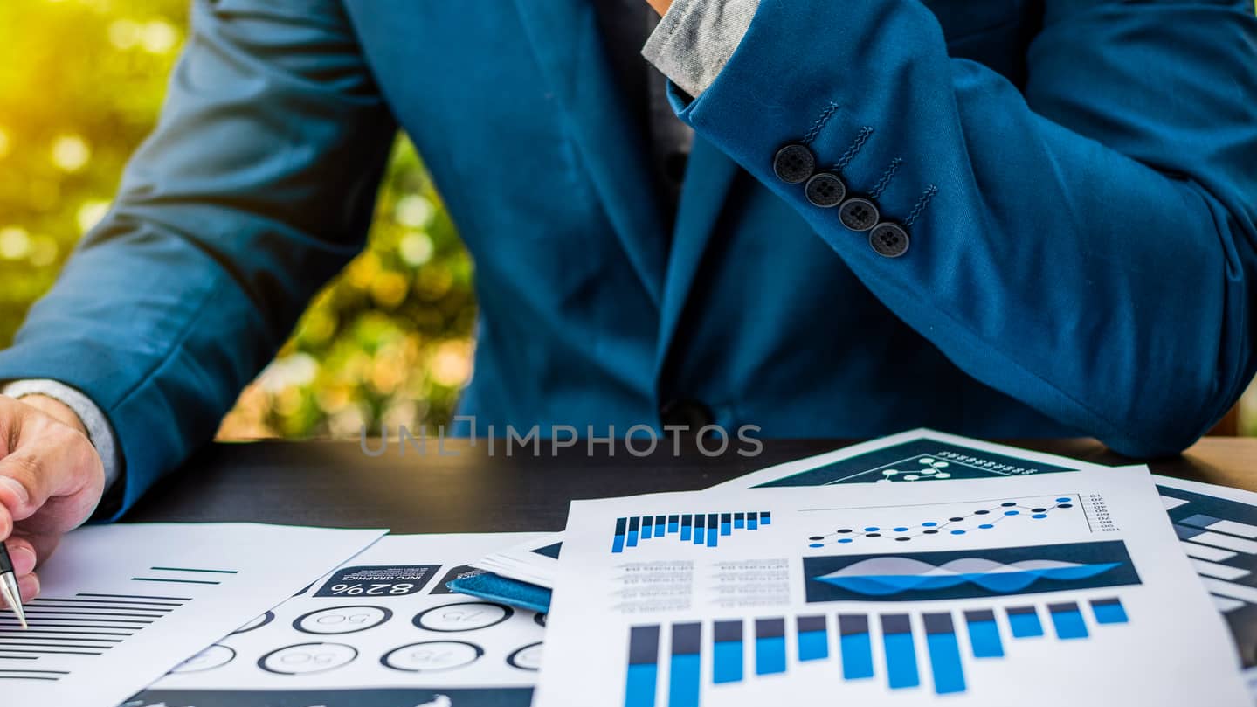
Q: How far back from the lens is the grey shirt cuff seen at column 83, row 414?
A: It's about 783 millimeters away.
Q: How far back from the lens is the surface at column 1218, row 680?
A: It's about 477 millimeters away.
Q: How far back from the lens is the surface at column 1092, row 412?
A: It's about 743 millimeters away.
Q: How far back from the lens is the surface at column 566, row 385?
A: It's about 1041 millimeters away.
